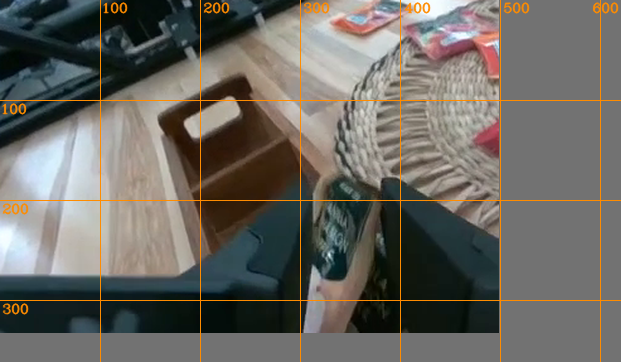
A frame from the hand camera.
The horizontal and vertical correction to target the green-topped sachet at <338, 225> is 0.0 cm left and 2.5 cm down.
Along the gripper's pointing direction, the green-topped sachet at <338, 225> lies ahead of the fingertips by 2.0 cm.
